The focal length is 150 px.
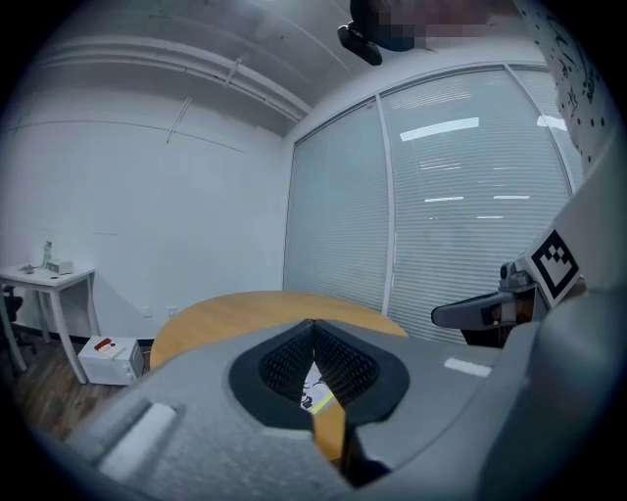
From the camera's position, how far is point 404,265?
0.76m

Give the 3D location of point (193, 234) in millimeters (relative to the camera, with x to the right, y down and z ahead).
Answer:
(-1164, -131, 1198)

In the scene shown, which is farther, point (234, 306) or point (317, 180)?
point (317, 180)

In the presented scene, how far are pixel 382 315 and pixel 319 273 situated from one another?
61.7 centimetres

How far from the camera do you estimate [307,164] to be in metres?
1.45

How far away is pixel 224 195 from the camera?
139.4cm

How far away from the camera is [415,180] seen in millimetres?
726

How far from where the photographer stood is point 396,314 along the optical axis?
0.76m

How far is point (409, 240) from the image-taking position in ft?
2.47

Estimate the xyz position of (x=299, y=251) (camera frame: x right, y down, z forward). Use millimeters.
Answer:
(-140, 40, 1427)

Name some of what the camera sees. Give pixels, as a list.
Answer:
- book (315, 396)

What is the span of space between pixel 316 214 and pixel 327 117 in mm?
1069

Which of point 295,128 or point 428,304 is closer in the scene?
point 428,304

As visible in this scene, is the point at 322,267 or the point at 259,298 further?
the point at 322,267

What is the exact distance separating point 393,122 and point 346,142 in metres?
0.43

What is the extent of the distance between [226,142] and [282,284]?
1.77 meters

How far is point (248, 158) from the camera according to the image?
1.55 meters

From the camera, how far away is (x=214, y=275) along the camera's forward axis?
1.34 m
